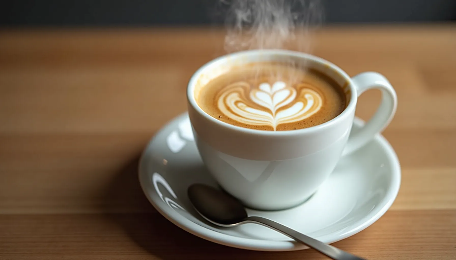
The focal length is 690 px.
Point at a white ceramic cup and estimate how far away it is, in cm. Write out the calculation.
Position in the image: (282, 151)
Opposite edges: (201, 157), (395, 108)
Size in the image = sqrt((395 - 201)**2 + (157 - 108)**2) = 200 px
Actual size ~ 11.0 cm
Depth = focal length * actual size / size in the image = 690 * 11.0 / 200 = 38.0 cm
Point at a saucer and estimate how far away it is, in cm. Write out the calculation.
Position in the image: (310, 218)
Opposite edges: (140, 182), (392, 200)
Size in the image = sqrt((392 - 140)**2 + (200 - 182)**2) = 253 px
Actual size ~ 14.6 cm
Depth = focal length * actual size / size in the image = 690 * 14.6 / 253 = 39.8 cm
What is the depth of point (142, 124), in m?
0.499
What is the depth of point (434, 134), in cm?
47.7
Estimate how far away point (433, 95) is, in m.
0.527
